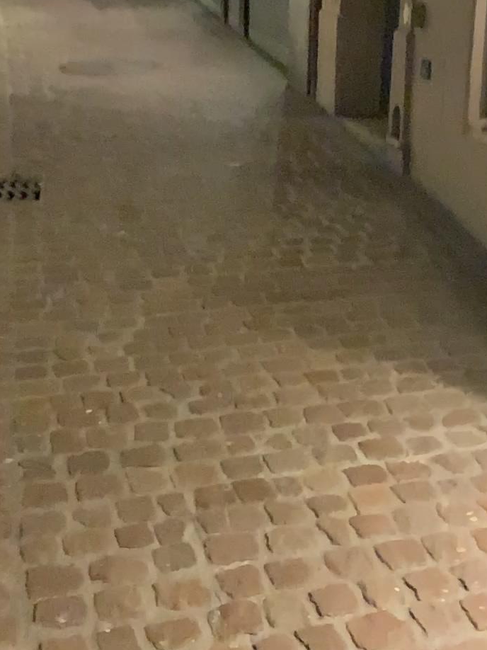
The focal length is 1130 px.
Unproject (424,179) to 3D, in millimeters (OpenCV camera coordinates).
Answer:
(754, -607, 4767)

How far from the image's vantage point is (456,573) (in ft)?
7.34

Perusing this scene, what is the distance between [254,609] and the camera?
2.14 metres

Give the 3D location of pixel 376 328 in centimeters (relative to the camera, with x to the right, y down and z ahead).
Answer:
(39, 1, 339)

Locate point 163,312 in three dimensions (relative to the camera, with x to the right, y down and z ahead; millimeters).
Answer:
(-247, -39, 3515)

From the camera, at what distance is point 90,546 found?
233cm

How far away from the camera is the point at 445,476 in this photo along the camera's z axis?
2575 mm

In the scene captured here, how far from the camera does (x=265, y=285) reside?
147 inches

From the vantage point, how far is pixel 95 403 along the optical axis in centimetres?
293

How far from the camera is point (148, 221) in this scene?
438 centimetres

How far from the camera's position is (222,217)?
4.43 m

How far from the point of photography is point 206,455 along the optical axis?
2.68m
